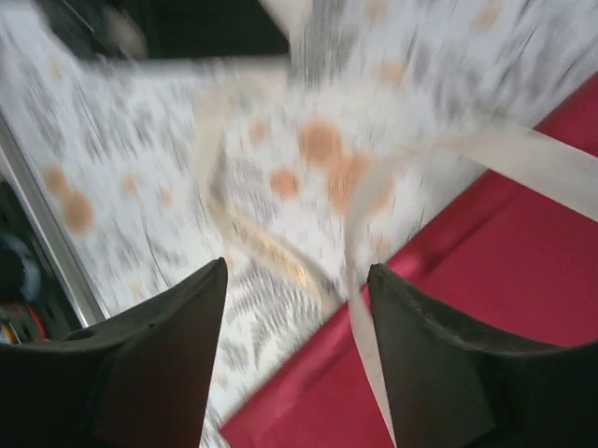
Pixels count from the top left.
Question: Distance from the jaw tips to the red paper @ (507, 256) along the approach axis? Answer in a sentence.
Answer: The red paper @ (507, 256) lies ahead of the gripper tips, along the gripper axis, by 4.9 cm.

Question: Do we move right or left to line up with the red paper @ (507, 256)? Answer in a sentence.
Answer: For alignment with the red paper @ (507, 256), the direction of travel is right.

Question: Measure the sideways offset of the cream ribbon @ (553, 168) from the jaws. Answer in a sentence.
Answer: The side offset from the fingertips to the cream ribbon @ (553, 168) works out to 14.9 cm to the right.

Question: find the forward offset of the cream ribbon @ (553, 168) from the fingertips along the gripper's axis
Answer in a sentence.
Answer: Moving straight along its axis, the tool tip reaches the level of the cream ribbon @ (553, 168) after 8.1 cm.

